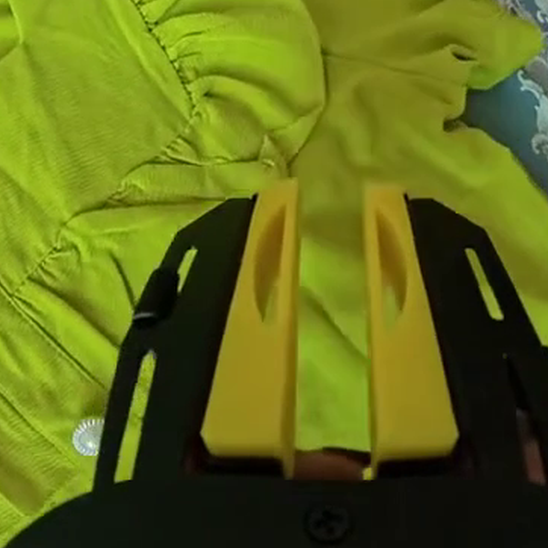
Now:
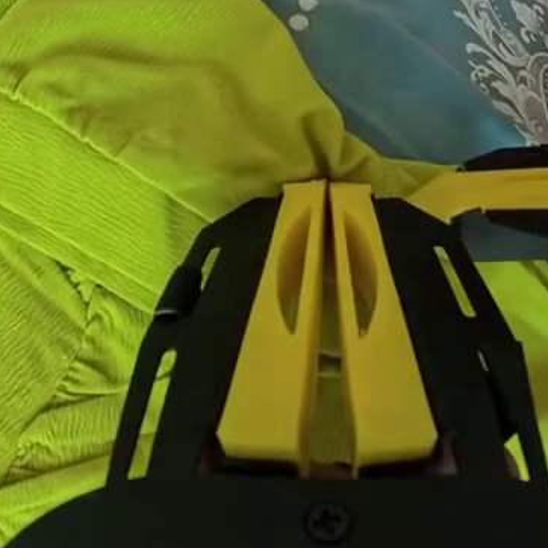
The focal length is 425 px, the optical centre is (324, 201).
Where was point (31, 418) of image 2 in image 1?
[143, 166]
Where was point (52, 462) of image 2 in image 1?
[148, 199]
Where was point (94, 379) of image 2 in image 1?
[193, 150]
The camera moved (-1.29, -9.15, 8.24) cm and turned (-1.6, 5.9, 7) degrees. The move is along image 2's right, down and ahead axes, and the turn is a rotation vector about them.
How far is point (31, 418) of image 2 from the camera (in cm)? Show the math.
Match in image 1: (143, 166)
Lens distortion: too large to triangulate
Depth by eye ~ 12.3 cm
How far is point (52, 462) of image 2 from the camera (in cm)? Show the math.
Match in image 1: (148, 199)
Lens distortion: too large to triangulate
Depth by eye ~ 12.2 cm
